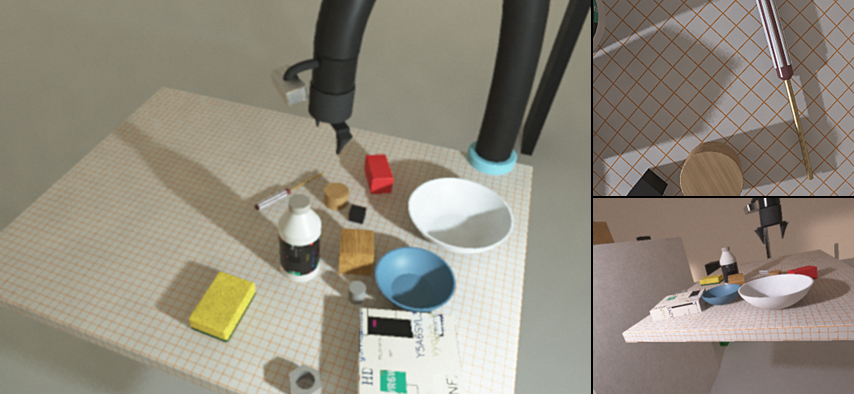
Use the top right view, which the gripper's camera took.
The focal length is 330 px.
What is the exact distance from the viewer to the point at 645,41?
0.767 feet

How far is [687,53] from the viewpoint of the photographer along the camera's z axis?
0.769ft

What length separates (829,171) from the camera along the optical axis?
242mm

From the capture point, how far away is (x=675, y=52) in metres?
0.234

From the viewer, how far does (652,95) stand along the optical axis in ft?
0.780

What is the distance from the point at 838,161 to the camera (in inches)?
9.48

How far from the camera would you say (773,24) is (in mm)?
219

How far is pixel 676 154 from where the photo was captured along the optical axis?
0.794 ft

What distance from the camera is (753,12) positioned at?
9.07 inches

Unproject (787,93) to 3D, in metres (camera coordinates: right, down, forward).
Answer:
(0.047, -0.003, 0.236)
